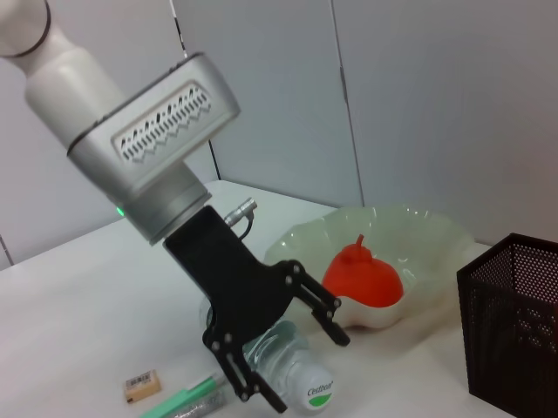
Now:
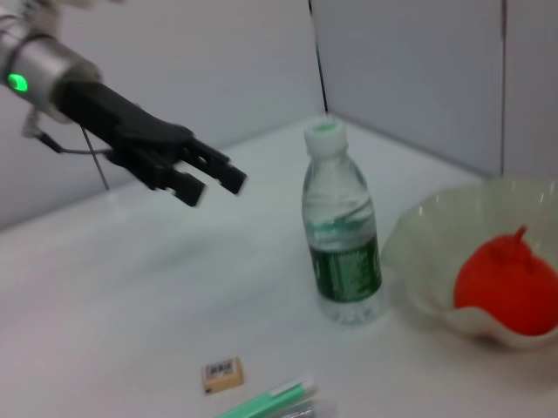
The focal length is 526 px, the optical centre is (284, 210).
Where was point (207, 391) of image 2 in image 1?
[129, 401]
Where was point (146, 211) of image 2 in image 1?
[53, 275]
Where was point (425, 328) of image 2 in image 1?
[311, 324]
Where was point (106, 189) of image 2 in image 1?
[12, 264]
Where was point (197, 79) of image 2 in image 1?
hidden
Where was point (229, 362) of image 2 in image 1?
[147, 374]
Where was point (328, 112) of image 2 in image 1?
[221, 179]
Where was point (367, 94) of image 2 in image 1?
[252, 156]
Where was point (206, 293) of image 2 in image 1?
[120, 331]
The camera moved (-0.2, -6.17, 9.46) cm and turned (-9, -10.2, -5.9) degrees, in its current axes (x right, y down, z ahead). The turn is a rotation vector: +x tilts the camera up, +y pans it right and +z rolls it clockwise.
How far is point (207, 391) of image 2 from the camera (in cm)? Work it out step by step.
In image 1: (129, 401)
Lens distortion: small
With the camera's turn undone = (129, 401) rotated by (9, 10.2, 5.9) degrees = (218, 296)
Disparity in y = 296 - 391 = -95 px
Pixels from centre = 296 - 210 = 86 px
Depth = (focal length × move down - pixels from centre × move ahead) / disparity = (526 × (-6.17) - 86 × 9.46) / (-95) = (-3245.42 - 813.56) / (-95) = -4058.98 / (-95) = 42.7 cm
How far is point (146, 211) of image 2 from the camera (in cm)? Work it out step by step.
In image 1: (53, 275)
Lens distortion: small
With the camera's turn undone = (53, 275) rotated by (9, 10.2, 5.9) degrees = (157, 173)
Disparity in y = 173 - 211 = -38 px
Pixels from centre = 173 - 210 = -37 px
Depth = (focal length × move down - pixels from centre × move ahead) / disparity = (526 × (-6.17) - (-37) × 9.46) / (-38) = (-3245.42 - (-350.02)) / (-38) = -2895.4 / (-38) = 76.2 cm
